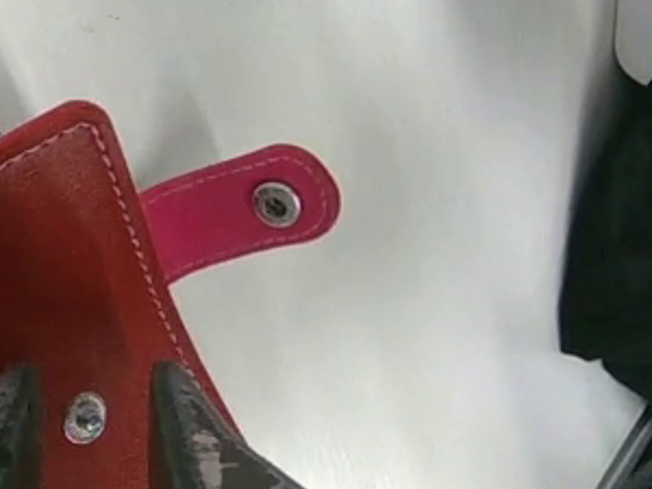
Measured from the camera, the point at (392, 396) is 0.28 m away.
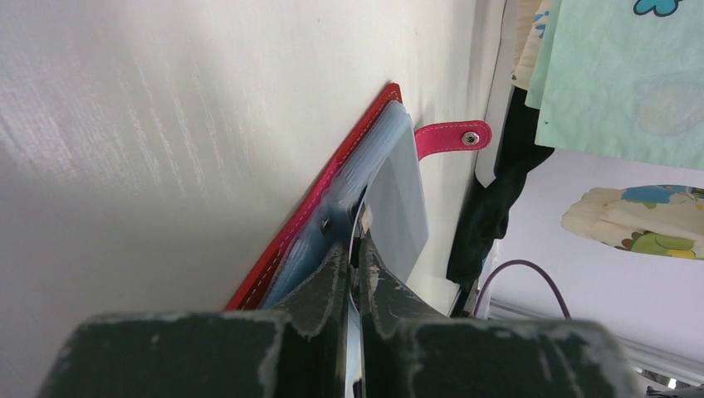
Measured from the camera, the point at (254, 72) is 0.10 m away.
